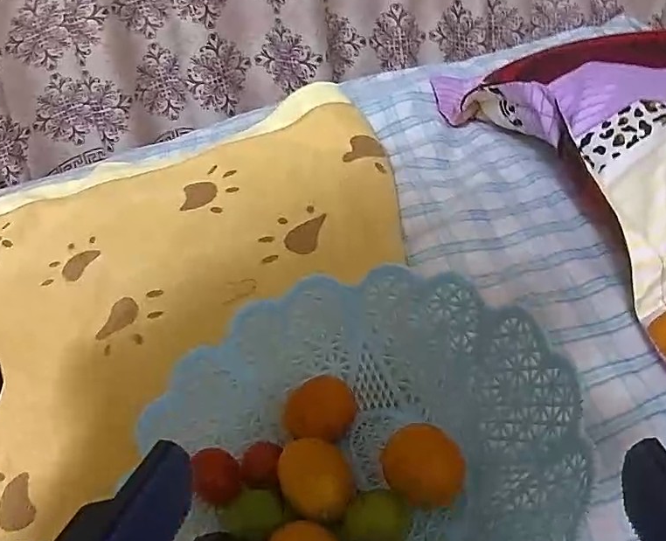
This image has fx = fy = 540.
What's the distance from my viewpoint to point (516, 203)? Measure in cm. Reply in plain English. Relative to the camera, point (516, 203) sits at a depth of 41 centimetres.
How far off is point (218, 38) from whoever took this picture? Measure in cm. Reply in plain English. Point (218, 38) is at a depth of 80 centimetres.
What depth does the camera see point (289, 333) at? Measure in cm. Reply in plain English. Point (289, 333) lies at roughly 29 centimetres from the camera.
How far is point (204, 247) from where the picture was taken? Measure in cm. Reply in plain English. Along the camera's viewing axis, point (204, 247) is 44 centimetres out.
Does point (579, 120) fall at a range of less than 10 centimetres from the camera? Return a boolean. false
